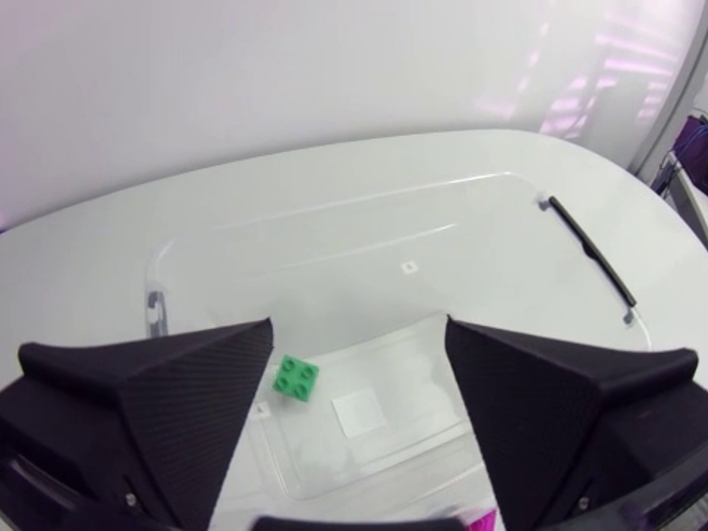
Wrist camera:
the container at [341, 221] depth from viewpoint - 209 millimetres
depth of the point at [385, 424] - 287 millimetres
farther from viewpoint the green brick at [294, 378] vs the point at [192, 354] - the green brick at [294, 378]
the point at [621, 254] range from camera - 448 millimetres
camera-to-point at [180, 208] distance - 421 millimetres
